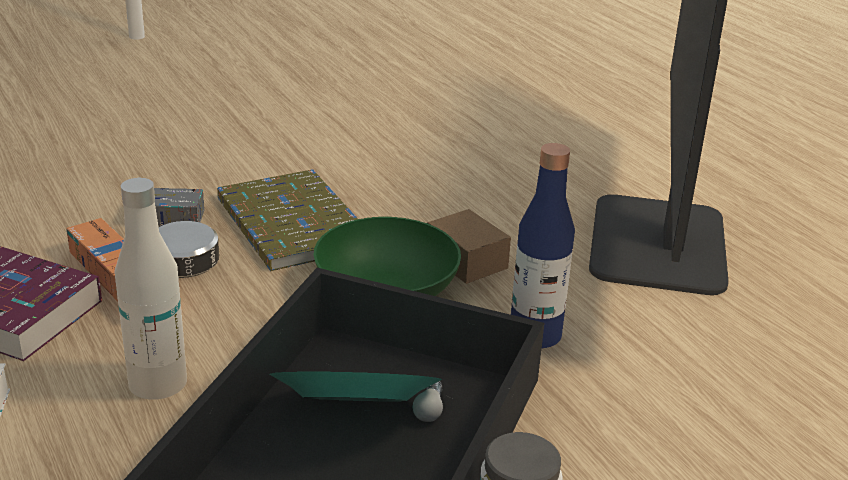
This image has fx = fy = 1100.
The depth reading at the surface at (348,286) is 119.2 cm.
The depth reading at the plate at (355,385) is 100.5 cm.
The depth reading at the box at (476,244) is 132.0 cm.
